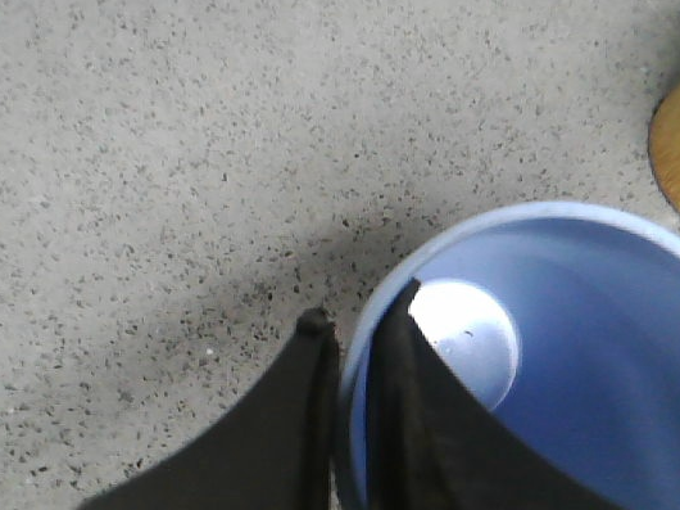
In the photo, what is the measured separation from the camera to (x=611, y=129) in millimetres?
263

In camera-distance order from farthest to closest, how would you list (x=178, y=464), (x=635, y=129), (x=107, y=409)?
1. (x=635, y=129)
2. (x=107, y=409)
3. (x=178, y=464)

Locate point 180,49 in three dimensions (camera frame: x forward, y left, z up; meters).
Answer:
(0.271, 0.069, 0.089)

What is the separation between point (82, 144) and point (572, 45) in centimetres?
21.4

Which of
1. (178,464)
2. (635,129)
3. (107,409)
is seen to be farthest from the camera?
(635,129)

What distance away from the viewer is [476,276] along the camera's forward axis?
182mm

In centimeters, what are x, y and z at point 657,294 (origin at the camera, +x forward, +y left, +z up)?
(13.4, -6.8, -0.8)

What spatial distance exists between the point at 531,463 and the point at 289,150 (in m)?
0.20

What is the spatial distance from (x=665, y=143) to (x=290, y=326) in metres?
0.17

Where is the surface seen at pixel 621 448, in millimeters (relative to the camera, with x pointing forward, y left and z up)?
(146, -65, -44)

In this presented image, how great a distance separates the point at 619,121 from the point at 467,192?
7.4 cm

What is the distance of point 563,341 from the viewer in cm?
16.8

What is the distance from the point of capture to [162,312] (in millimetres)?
247

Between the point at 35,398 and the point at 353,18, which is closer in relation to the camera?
the point at 35,398

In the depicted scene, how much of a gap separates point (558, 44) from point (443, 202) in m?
0.09

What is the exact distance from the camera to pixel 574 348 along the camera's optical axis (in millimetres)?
164

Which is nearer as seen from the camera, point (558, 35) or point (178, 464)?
point (178, 464)

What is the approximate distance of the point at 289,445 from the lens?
2.98 inches

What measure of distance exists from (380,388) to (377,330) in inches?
0.51

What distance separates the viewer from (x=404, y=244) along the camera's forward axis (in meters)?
0.25

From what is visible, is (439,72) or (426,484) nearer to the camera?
(426,484)

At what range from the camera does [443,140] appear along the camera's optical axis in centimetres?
26.2

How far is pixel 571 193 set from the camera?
257 millimetres
